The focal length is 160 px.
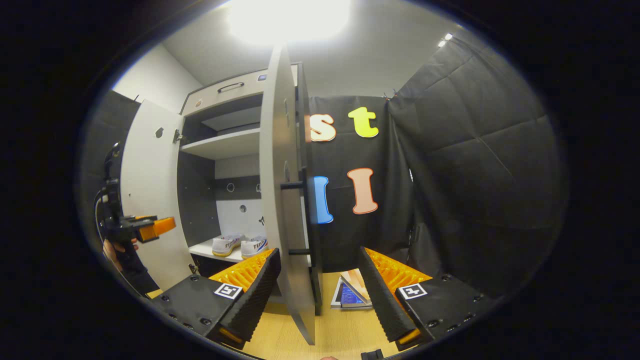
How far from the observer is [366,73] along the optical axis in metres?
1.182

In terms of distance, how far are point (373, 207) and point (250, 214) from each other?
2.412 feet

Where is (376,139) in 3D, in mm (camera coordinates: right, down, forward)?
(399, -362, 1061)

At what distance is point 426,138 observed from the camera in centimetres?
71.1

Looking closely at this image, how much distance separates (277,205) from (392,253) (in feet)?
3.531

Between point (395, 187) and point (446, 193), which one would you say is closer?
point (446, 193)

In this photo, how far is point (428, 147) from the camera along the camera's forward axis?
0.712m

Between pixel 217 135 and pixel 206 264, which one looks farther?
pixel 217 135

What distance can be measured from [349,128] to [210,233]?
1.125 meters

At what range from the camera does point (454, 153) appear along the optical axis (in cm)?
52.2

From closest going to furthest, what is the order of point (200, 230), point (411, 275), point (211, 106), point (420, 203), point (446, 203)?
point (411, 275), point (211, 106), point (200, 230), point (446, 203), point (420, 203)

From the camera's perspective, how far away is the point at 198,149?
0.479m

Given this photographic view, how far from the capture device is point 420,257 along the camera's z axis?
2.627 ft

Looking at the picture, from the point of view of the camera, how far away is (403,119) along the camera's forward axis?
0.932 meters

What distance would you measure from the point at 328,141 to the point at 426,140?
0.625 meters

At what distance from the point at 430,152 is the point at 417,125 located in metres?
0.215

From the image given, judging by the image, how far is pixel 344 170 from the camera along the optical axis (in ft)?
3.329

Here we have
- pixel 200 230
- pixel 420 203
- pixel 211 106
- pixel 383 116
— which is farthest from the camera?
pixel 383 116

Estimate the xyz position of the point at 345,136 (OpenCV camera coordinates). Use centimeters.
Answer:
(17.0, -37.1, 105.1)

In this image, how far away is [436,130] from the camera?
2.013 ft

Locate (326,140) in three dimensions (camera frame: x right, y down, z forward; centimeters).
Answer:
(3.8, -32.5, 103.2)

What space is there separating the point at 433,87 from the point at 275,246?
3.294ft
